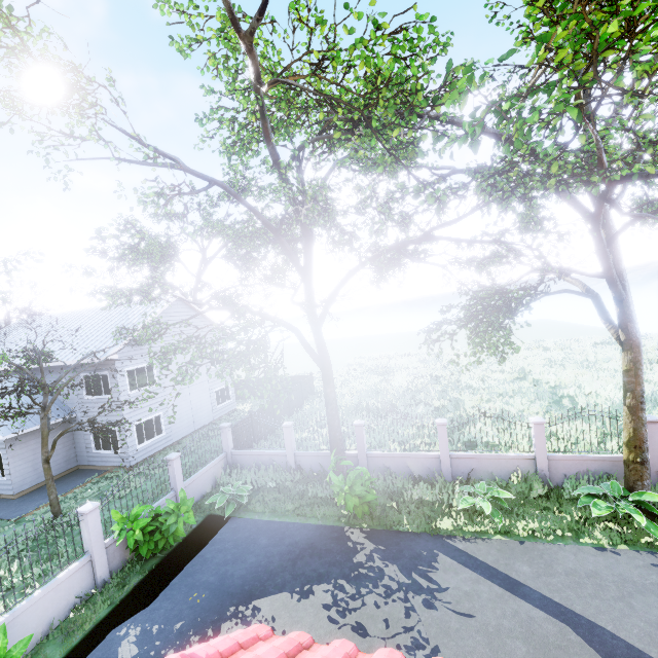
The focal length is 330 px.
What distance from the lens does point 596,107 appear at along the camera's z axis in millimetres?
4566

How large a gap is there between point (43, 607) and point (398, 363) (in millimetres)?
34256

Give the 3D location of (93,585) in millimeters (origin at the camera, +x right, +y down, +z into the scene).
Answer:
(-6757, 7346, 9422)

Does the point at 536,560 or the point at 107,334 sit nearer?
the point at 536,560

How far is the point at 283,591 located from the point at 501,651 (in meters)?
5.22

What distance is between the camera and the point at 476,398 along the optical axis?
2225 cm

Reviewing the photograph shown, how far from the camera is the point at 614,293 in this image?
9.94 metres

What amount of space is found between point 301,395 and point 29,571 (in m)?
16.8

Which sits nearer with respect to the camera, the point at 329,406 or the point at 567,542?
the point at 567,542

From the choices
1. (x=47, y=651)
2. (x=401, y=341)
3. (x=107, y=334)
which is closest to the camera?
(x=47, y=651)

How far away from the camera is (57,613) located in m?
8.52

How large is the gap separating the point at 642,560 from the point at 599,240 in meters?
8.32

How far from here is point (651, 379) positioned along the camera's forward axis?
2175 cm

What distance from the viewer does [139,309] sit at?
20.7 meters

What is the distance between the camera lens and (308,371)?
42.8 metres

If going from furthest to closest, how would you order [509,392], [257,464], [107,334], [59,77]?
1. [509,392]
2. [107,334]
3. [257,464]
4. [59,77]

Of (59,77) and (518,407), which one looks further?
(518,407)

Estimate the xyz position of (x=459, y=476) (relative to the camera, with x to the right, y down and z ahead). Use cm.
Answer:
(500, 567, 1264)

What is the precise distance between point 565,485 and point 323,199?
12.3 metres

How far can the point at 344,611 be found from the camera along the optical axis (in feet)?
26.4

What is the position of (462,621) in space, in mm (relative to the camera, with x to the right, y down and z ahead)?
(3011, 6616, 7441)

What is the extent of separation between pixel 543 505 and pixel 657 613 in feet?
12.4

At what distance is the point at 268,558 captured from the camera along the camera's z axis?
10117mm
